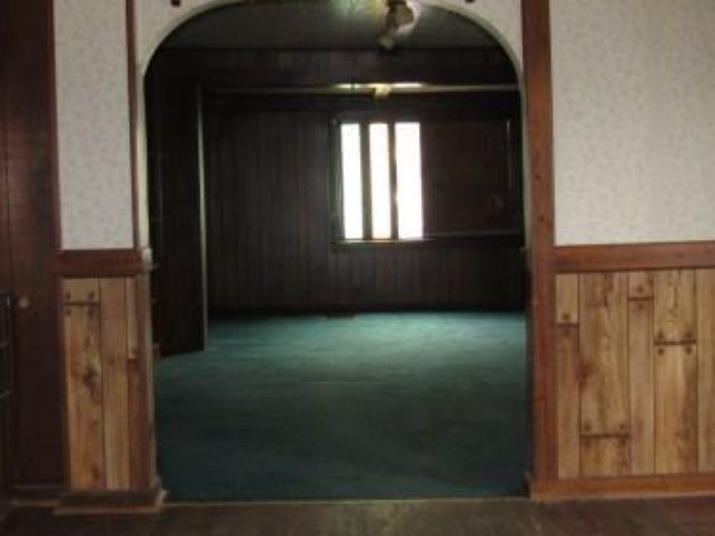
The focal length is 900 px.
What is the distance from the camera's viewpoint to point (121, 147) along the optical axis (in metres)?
3.92

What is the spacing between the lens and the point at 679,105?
3.97 meters

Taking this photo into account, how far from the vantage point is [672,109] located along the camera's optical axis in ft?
13.0

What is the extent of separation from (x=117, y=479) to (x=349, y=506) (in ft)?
3.37

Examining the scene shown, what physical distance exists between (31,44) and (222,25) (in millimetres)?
3551

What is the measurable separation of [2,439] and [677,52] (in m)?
3.40

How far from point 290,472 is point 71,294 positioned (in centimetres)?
138

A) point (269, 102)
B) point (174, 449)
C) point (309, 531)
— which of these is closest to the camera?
point (309, 531)

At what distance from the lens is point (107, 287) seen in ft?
13.0

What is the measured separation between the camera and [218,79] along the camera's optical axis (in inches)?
333

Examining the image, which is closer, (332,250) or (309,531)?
(309,531)

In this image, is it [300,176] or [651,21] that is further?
[300,176]

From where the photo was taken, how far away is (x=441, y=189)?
1097 cm

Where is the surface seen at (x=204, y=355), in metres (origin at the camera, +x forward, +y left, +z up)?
(8.08, 1.36, -0.78)

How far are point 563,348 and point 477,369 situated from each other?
10.4 feet

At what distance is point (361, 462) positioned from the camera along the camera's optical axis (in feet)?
15.1

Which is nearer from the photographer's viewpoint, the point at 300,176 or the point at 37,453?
the point at 37,453

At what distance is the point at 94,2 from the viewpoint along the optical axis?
390 cm

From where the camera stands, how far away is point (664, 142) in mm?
3975

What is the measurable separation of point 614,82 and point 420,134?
23.1 ft

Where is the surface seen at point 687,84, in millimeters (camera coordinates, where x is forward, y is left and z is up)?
(3971, -1473, 818)

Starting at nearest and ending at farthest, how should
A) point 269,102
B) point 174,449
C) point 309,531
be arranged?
1. point 309,531
2. point 174,449
3. point 269,102

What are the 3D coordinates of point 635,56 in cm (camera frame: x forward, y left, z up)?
(396, -124, 94)
